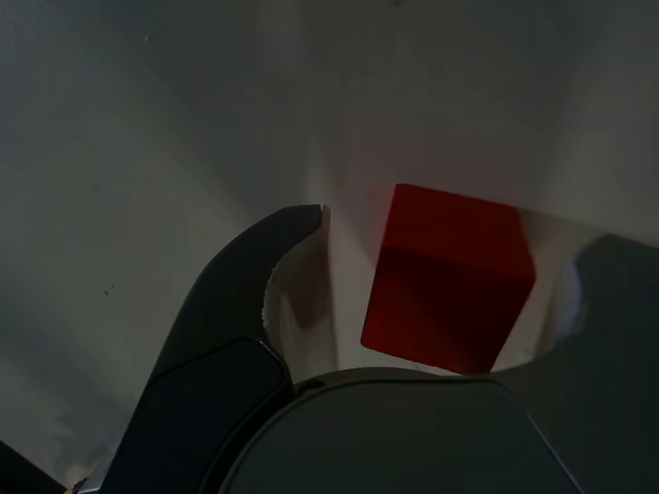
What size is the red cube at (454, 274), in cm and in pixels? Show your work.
Real size ≈ 5.5 cm
Opposite edges: (434, 366), (472, 198)
Size in pixels = sqrt((472 - 434)^2 + (366 - 198)^2) = 172 px
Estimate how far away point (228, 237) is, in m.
0.170
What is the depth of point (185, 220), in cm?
17.1
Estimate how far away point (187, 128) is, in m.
0.148
